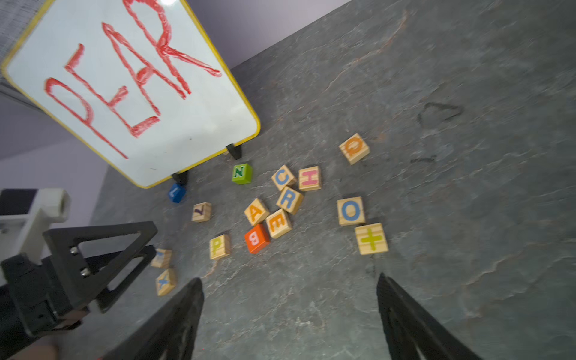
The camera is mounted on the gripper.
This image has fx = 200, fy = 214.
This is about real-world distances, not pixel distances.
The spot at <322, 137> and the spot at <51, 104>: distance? 0.475 metres.
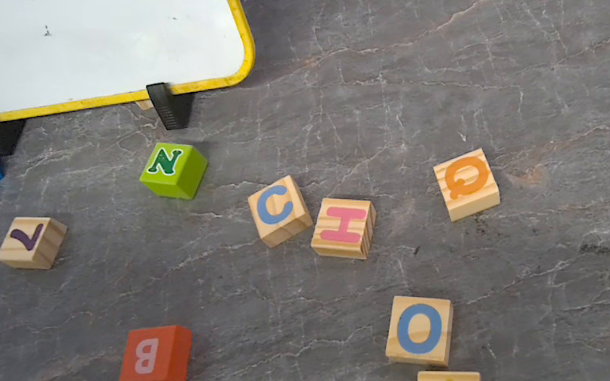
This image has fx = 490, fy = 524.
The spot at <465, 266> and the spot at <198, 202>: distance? 0.184 metres.
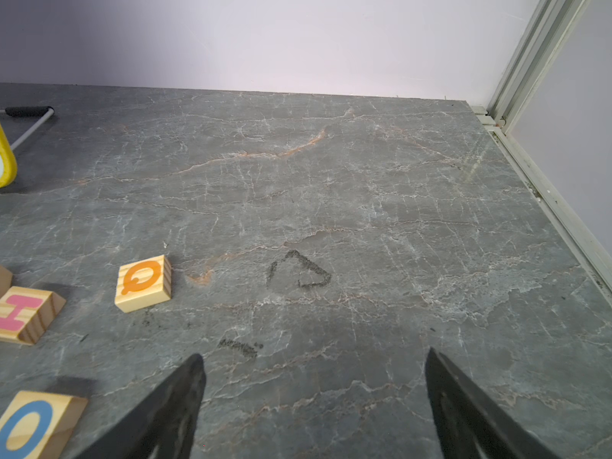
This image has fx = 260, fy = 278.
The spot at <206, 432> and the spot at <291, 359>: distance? 0.056 metres.
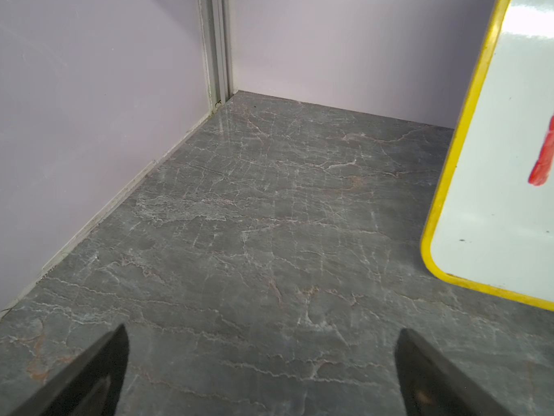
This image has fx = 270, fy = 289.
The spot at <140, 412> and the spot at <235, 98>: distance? 0.402 metres.
